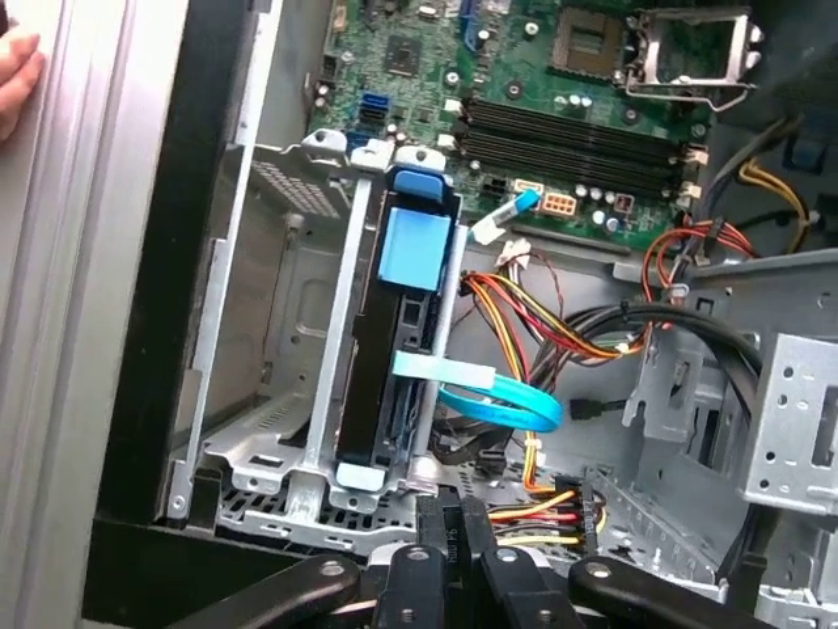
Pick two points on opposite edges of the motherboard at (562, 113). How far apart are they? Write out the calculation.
Physical size ≈ 24.0 cm
Endpoints: (321, 72), (704, 138)
Size in the image = √((704 - 321)² + (138 - 72)²) = 389 px
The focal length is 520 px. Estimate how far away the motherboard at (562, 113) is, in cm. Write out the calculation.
Depth = focal length × physical size / size in the image = 520 × 24.0 / 389 = 32.1 cm
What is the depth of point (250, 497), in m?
0.202
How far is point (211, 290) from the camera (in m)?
0.171
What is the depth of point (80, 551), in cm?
34.2
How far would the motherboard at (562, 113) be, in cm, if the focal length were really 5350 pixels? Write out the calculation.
Depth = focal length × physical size / size in the image = 5350 × 24.0 / 389 = 330.1 cm
